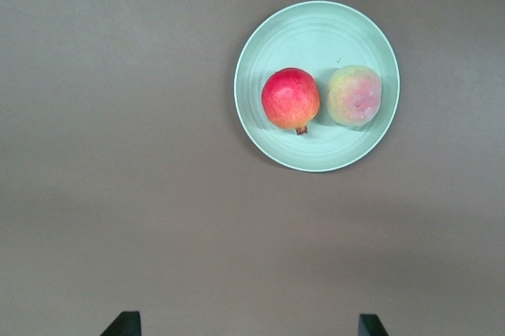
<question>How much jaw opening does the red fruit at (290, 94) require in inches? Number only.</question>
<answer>2.9</answer>
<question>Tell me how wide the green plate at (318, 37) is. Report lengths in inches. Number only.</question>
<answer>8.9</answer>
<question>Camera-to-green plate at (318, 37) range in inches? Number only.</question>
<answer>19.9</answer>
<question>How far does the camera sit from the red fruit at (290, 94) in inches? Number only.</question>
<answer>17.8</answer>
